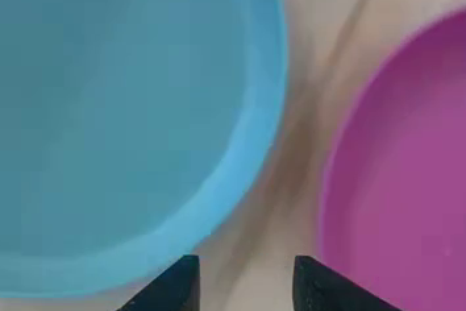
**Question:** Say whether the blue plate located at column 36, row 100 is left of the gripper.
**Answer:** yes

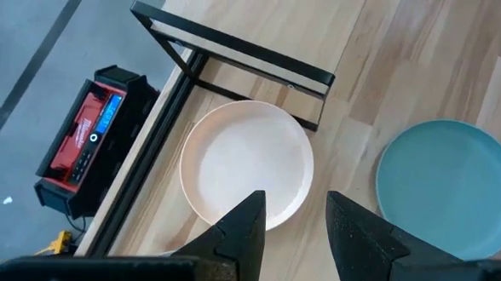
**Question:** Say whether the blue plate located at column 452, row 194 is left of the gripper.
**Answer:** no

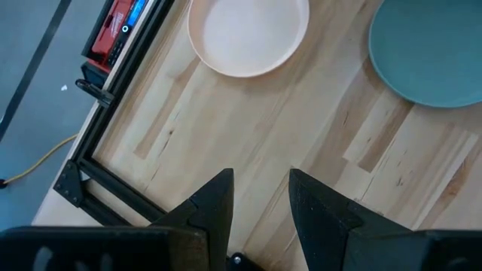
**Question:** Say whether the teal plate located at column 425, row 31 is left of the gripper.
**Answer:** no

